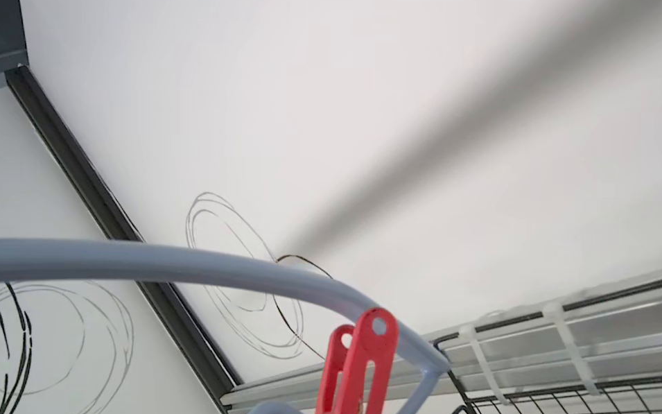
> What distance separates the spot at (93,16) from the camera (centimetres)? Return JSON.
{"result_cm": 47.4}
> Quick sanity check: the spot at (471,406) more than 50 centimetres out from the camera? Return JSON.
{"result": false}
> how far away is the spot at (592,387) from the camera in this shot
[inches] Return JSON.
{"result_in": 8.0}
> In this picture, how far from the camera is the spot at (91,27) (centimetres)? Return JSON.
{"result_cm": 49.0}
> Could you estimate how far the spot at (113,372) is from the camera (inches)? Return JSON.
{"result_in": 24.0}
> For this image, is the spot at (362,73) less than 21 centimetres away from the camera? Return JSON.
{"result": false}
